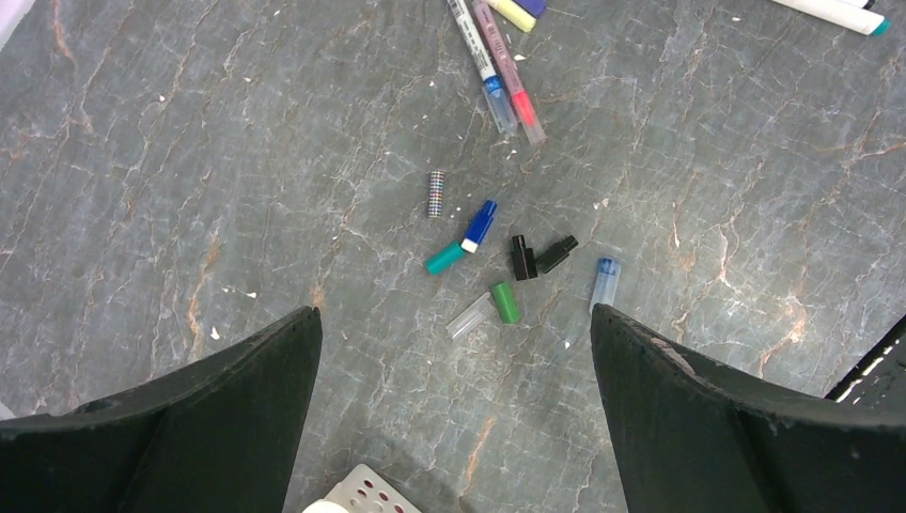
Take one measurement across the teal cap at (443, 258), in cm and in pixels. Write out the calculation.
Real size ≈ 2.9 cm
Edges: (428, 269), (460, 247)
Size in pixels = √((460 - 428)² + (269 - 247)²) = 39 px
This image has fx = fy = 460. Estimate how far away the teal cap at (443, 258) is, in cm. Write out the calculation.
Distance = focal length · real size / size in pixels = 460 · 2.9 / 39 = 34.2 cm
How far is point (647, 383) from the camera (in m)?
0.10
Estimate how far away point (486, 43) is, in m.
0.35
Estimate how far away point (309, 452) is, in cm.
37.5
